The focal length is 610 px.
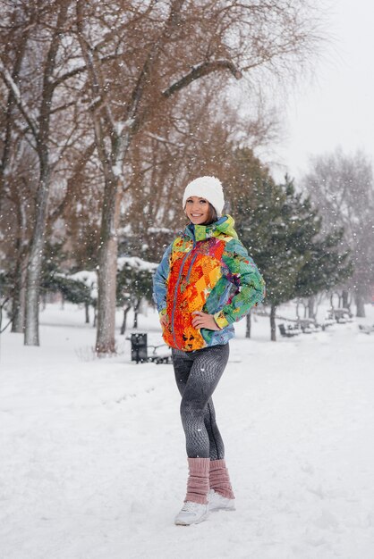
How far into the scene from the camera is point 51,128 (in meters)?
19.4

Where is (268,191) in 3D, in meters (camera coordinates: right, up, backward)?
(3.93, 4.23, -29.06)

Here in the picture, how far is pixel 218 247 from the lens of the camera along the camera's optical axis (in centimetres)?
354

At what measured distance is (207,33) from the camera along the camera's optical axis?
1332cm

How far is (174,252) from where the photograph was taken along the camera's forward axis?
12.0ft

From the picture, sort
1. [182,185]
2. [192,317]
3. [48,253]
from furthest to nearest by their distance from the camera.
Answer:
[48,253] → [182,185] → [192,317]

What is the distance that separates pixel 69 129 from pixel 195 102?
4365 mm

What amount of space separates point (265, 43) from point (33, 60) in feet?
22.1

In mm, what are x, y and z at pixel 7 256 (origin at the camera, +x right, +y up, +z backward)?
(-8883, 1130, -30000)

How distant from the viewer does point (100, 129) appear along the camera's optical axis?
47.6 ft

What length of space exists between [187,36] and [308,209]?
64.6ft

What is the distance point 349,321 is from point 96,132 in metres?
32.1

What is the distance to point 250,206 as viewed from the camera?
28.2m

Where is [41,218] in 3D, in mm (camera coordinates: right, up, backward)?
(-3990, 1682, -16625)

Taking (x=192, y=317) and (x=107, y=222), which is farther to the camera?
(x=107, y=222)

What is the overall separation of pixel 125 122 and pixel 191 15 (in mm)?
2846

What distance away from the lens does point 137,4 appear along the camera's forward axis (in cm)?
1220

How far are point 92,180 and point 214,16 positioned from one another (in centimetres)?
626

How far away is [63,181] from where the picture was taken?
23.2 m

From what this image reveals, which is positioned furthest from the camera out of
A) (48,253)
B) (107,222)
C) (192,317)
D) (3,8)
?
(48,253)

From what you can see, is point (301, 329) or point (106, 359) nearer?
point (106, 359)

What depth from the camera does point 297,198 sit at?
103 feet

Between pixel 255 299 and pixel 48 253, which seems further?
pixel 48 253
